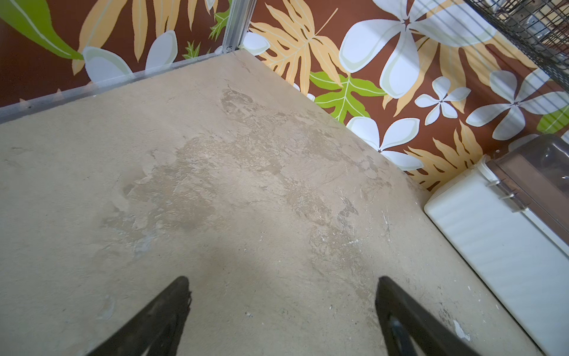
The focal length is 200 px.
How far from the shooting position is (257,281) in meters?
0.20

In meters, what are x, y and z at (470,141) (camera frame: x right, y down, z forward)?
(0.445, -0.077, 0.473)

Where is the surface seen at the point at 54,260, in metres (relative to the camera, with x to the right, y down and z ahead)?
(-0.161, 0.056, 0.140)

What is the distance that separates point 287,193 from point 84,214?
20.7cm

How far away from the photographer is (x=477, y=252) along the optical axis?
1.259 ft

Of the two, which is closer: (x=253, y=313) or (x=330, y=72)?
(x=253, y=313)

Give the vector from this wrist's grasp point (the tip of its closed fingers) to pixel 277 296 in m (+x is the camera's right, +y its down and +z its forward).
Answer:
(-0.005, 0.061, 0.104)

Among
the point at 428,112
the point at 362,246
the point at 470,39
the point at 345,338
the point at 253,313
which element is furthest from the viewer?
the point at 428,112

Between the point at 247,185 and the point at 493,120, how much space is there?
1.806 feet

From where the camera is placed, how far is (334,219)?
11.73 inches

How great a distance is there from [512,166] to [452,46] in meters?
0.24

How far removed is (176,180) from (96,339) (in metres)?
0.13

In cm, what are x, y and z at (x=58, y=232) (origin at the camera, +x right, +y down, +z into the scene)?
(-16.8, 4.0, 15.0)

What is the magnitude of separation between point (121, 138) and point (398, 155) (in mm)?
593

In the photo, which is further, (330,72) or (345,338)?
(330,72)

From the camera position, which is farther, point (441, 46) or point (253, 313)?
point (441, 46)

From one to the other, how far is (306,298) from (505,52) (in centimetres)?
54.5

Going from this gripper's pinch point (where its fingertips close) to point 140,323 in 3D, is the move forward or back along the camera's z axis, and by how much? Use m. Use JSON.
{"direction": "back", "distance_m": 0.028}

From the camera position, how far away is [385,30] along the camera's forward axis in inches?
16.46

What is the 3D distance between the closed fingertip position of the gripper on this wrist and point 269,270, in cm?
12.3

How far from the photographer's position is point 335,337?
0.660 feet

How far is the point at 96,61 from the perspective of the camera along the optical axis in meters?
0.27

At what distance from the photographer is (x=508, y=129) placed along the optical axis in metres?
0.44

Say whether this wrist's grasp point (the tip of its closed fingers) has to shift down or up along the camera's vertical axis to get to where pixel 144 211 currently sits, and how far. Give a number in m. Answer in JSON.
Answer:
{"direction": "up", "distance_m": 0.020}

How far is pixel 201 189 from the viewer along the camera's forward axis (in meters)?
0.22

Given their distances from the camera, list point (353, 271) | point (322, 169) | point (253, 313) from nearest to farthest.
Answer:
1. point (253, 313)
2. point (353, 271)
3. point (322, 169)

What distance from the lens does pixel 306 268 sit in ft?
0.75
